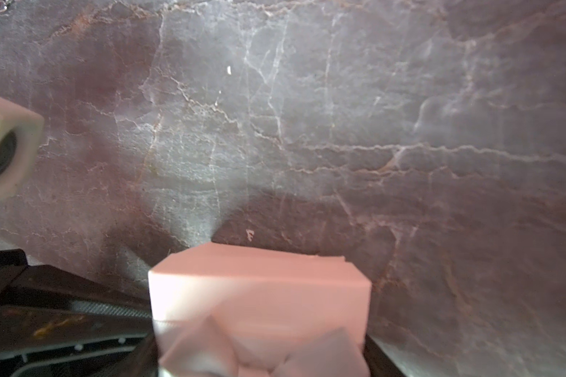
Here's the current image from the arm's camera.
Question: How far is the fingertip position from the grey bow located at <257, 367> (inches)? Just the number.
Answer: 0.8

